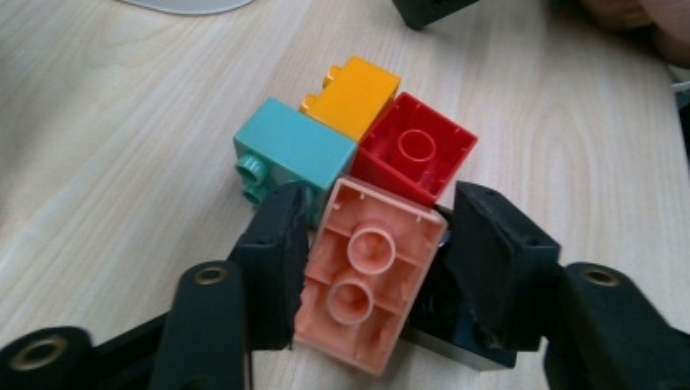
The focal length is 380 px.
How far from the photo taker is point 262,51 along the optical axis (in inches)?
6.64

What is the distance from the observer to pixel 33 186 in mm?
128

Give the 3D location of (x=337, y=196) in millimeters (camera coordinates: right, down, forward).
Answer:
(-2, 0, 106)

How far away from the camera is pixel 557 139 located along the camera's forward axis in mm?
166

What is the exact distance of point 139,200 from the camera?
0.130 meters

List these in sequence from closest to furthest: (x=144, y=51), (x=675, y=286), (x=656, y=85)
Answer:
1. (x=675, y=286)
2. (x=144, y=51)
3. (x=656, y=85)

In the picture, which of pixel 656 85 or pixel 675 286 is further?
pixel 656 85

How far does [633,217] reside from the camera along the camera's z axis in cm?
15.2

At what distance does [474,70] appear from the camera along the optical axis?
180 millimetres

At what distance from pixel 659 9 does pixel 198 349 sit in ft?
0.735

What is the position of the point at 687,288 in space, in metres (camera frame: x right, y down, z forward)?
(0.130, 0.035, 0.140)

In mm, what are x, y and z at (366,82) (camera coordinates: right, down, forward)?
(7, -38, 126)

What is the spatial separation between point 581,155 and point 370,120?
4.20 inches

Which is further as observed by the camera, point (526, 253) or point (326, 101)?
point (326, 101)

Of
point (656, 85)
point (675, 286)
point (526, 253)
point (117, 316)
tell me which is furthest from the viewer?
point (656, 85)

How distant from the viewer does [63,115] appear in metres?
0.141

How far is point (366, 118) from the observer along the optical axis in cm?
11.9

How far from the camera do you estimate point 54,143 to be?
0.446 feet

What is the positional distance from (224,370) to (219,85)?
133mm

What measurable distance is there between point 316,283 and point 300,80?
0.320 ft

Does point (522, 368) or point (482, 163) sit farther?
point (482, 163)

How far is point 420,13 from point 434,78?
32 mm

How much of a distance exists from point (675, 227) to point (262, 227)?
17.1 centimetres
